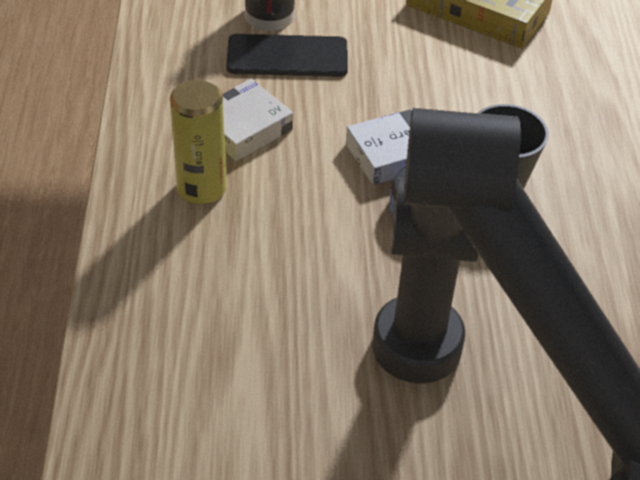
| the can at (198,141) range from camera | 3.9 feet |
| dist the phone at (287,55) to the box at (252,119) | 0.5 feet |
| the phone at (287,55) vs the point at (78,208) nearer | The phone at (287,55) |
